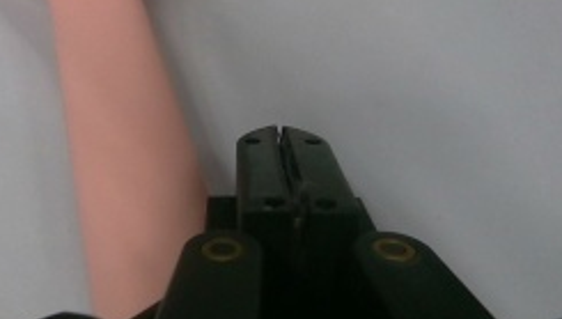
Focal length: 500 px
From the camera's point of view, which is nearer: the spot at column 65, row 288 or the spot at column 528, row 308? Reply in plain English.
The spot at column 65, row 288 sits closer.
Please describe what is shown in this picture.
A black two-jawed gripper, with its jaws nearly closed, is seen over a plain pale grey background with a blurred pinkish-orange band running along the left side.
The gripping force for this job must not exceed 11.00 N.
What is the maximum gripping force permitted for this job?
11.00 N.
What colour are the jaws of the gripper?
Black.
Which is farther from the spot the photo was taken from, the point @ column 127, row 154 or the spot at column 340, row 56? Reply in plain English.
The spot at column 340, row 56, it's more distant.
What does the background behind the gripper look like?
A plain, pale grey surface.
